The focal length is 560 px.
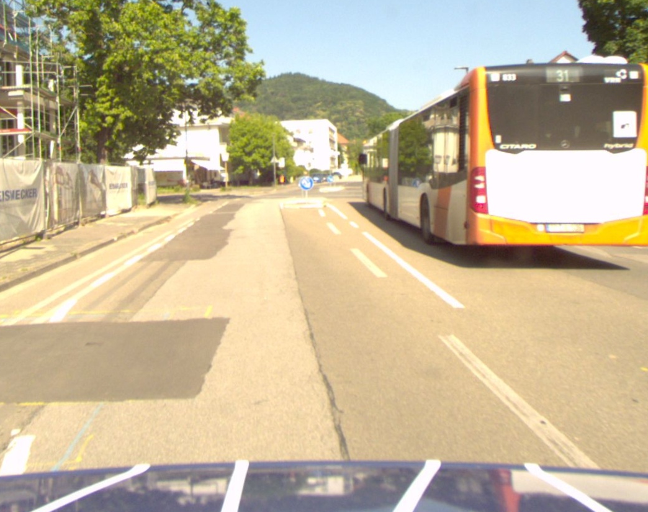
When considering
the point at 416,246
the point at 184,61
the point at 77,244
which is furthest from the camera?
the point at 184,61

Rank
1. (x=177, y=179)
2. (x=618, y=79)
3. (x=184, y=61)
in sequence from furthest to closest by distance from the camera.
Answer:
(x=177, y=179) > (x=184, y=61) > (x=618, y=79)

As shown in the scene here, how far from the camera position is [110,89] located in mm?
28352

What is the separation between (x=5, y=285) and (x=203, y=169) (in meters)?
54.4

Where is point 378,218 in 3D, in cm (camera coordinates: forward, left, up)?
(1914, -160, 130)

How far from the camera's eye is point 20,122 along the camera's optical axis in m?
27.0

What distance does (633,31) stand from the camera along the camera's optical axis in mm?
23646

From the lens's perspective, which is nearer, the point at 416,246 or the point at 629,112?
the point at 629,112

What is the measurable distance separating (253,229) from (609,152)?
1025cm

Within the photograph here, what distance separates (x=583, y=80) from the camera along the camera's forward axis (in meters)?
7.80

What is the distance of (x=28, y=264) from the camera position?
10347 millimetres

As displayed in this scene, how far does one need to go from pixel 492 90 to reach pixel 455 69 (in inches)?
713

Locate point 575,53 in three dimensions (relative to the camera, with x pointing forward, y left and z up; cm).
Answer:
(5020, -2089, 1758)

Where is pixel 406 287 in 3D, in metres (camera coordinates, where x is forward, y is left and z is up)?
(8.11, -1.03, -0.39)

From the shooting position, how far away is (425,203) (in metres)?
11.7

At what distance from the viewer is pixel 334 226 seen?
54.3 feet

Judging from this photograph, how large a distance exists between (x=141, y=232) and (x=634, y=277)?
1285cm

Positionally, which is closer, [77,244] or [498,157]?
[498,157]

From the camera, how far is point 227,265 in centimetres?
1036

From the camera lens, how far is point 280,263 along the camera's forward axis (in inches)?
406

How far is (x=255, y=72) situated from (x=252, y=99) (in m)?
1.53

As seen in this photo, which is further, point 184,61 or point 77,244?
point 184,61

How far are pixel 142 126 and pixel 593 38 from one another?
23.2 m
